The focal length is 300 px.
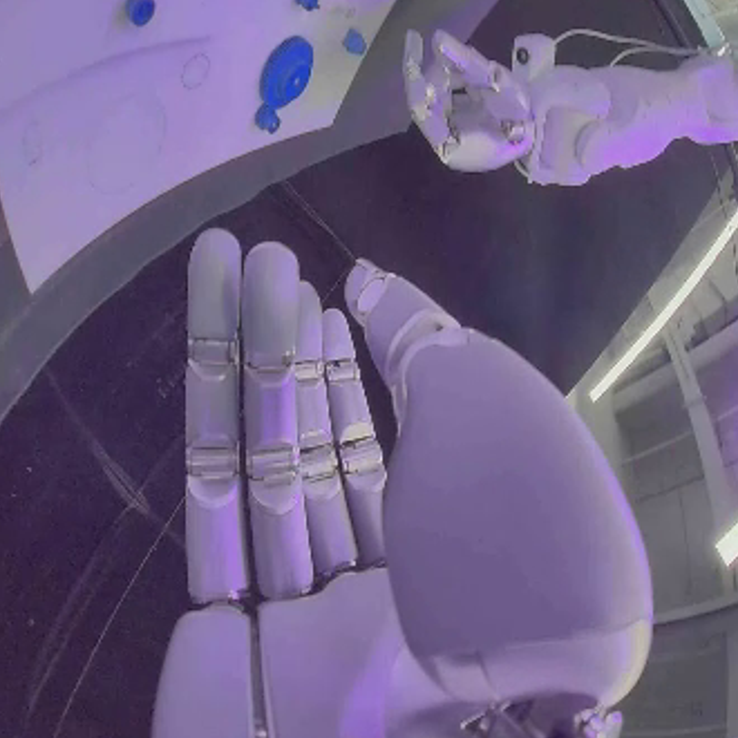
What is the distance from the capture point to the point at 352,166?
96.7 cm

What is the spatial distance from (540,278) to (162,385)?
1.248 meters

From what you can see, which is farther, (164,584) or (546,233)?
(546,233)

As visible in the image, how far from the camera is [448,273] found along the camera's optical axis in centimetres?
105.7

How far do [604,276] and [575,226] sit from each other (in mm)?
218

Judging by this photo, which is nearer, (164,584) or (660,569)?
(164,584)

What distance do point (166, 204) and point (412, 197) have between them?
0.886m

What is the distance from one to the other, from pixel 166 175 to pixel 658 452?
10.175 ft

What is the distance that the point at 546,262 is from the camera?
967mm

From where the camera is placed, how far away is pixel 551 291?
100.6 centimetres

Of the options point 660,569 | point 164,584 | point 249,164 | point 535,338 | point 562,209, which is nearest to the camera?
point 249,164

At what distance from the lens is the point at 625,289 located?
0.931 m

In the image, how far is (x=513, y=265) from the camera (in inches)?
39.26

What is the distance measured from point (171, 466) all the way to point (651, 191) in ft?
5.690

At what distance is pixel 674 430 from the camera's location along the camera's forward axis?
5.440 ft

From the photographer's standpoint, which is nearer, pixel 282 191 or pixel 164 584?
pixel 164 584

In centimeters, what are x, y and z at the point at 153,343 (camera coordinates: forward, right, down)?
(69.6, -57.3, -5.9)

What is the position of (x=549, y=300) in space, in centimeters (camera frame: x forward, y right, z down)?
(102.1, 68.9, -22.1)

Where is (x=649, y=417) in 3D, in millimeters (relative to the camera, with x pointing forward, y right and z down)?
(1941, 2516, 328)

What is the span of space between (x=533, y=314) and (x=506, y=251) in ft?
0.771

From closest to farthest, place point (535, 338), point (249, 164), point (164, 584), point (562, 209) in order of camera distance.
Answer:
point (249, 164)
point (164, 584)
point (562, 209)
point (535, 338)

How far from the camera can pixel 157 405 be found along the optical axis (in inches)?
26.21

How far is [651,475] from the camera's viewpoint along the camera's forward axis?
1.729m
